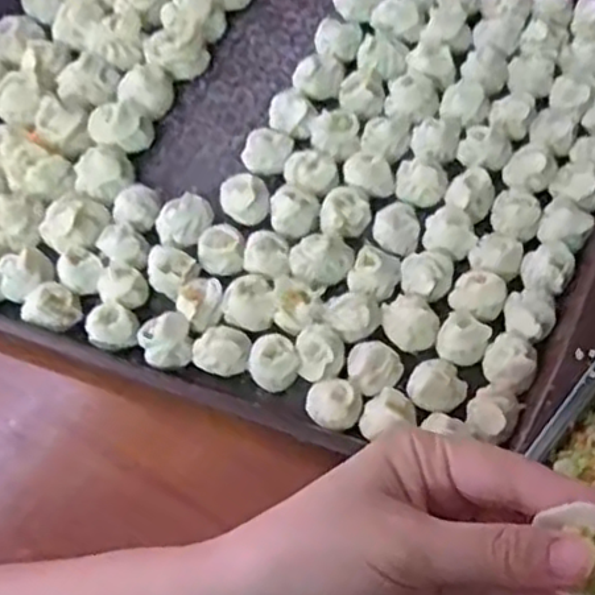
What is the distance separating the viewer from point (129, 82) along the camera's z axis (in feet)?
1.597

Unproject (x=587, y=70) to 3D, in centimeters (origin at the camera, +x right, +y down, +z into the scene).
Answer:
(15.4, -11.8, 43.4)

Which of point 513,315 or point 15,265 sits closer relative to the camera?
point 513,315

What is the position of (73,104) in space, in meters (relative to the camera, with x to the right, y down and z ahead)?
(-0.114, -0.096, 0.477)

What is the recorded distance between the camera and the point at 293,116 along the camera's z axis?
44.5cm

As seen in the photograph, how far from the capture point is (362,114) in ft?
1.439

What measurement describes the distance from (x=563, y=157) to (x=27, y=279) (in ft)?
0.898

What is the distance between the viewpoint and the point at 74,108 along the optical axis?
475 millimetres

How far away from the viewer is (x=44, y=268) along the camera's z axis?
1.411 feet

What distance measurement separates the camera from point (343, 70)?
0.462 m

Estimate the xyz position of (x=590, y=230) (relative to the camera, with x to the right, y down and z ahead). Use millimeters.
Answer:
(140, -33, 378)

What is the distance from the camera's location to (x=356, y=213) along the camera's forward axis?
1.333ft

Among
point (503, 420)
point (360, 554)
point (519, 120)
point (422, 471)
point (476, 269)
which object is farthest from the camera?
point (519, 120)

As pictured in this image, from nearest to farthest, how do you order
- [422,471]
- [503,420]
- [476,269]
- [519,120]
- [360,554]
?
[360,554]
[422,471]
[503,420]
[476,269]
[519,120]

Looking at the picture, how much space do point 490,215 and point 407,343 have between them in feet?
0.272

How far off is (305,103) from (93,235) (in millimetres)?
127

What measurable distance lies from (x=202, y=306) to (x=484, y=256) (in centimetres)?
13.6

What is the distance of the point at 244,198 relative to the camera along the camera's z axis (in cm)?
42.4

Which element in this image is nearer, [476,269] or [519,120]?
[476,269]

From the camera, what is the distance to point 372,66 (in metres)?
0.455

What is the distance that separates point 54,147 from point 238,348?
159 millimetres

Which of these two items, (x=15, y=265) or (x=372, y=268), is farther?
(x=15, y=265)

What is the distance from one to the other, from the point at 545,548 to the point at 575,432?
0.095 m
